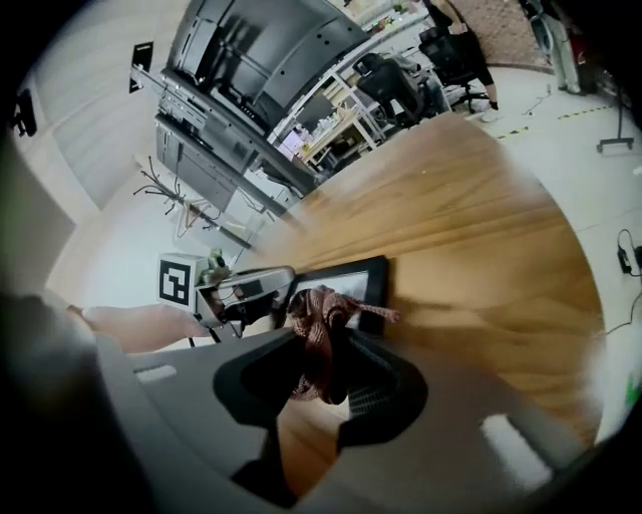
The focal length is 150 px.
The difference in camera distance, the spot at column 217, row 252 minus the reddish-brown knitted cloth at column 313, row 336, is 1014 millimetres.
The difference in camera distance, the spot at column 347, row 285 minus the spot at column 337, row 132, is -1484 millimetres.
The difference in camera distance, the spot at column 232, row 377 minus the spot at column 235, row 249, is -1170 millimetres.
